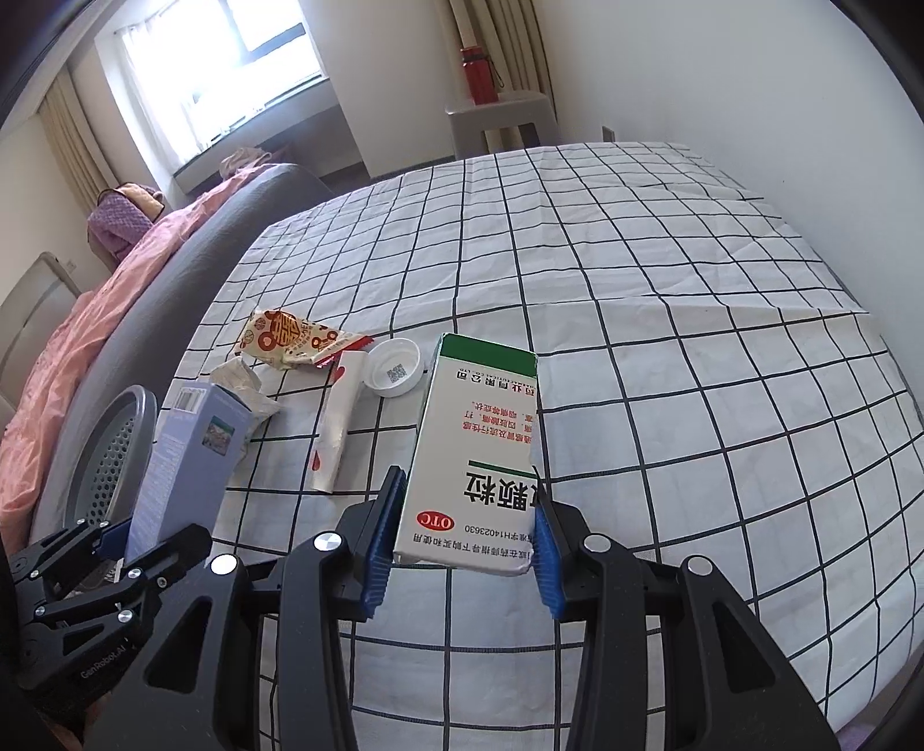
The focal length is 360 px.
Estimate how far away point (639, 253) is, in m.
0.243
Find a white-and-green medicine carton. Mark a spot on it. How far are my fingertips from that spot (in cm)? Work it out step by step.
Where the fingertips would meet: pixel (465, 485), depth ≈ 12.9 cm
White-and-green medicine carton: pixel (469, 512), depth ≈ 9.3 cm
Forward = object depth - fingertip depth = 9.3 - 12.9 = -3.6 cm
Right of the fingertips ≈ 0.1 cm
Down from the fingertips ≈ -0.2 cm
Total distance = √(forward² + right² + down²) = √((-3.6)² + 0.1² + (-0.2)²) = 3.6 cm
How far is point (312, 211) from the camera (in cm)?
48.4
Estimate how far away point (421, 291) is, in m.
0.270
